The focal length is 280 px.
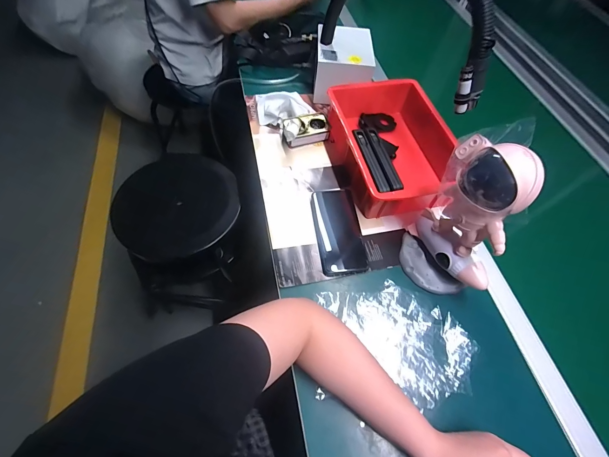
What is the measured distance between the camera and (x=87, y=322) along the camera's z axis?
4.125 feet

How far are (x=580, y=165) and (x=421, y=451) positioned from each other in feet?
2.794

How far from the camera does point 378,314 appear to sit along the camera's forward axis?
44.2 cm

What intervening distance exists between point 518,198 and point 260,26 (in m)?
0.707

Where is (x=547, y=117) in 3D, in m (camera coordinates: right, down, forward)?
(0.627, -0.287, 0.726)

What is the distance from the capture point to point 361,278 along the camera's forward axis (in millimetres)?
467

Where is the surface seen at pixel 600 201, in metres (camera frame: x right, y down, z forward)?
(0.807, -0.072, 0.765)

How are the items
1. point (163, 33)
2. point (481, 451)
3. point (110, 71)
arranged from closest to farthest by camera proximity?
point (481, 451)
point (163, 33)
point (110, 71)

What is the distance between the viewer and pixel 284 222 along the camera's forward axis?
508 mm

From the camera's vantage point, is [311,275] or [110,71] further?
[110,71]

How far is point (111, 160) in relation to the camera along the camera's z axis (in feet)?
4.595

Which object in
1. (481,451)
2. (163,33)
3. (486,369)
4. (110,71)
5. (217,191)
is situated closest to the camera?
(481,451)

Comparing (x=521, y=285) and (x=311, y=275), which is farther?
(x=521, y=285)

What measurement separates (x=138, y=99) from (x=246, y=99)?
1.023m

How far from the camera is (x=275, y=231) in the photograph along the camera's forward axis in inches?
19.36

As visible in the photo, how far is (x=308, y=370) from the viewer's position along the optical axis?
360mm

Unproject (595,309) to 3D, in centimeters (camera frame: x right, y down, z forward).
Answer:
(78.9, 21.9, 76.2)

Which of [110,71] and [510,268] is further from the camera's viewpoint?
[110,71]

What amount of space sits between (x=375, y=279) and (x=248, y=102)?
479mm

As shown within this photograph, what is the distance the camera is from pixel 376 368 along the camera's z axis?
362mm

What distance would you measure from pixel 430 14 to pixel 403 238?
3.617 ft

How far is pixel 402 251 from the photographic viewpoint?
491mm

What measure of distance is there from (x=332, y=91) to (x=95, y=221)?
4.095 ft
